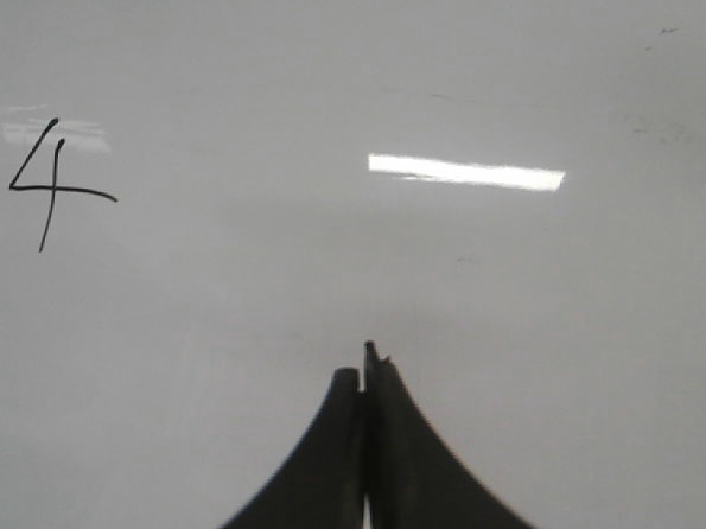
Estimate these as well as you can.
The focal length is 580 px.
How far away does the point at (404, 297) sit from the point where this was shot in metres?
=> 0.373 meters.
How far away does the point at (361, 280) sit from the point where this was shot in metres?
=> 0.374 meters.
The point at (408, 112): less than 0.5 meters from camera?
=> Yes.
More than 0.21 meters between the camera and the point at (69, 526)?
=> Yes.
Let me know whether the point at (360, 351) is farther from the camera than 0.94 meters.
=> No.
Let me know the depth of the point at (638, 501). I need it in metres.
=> 0.371 meters.
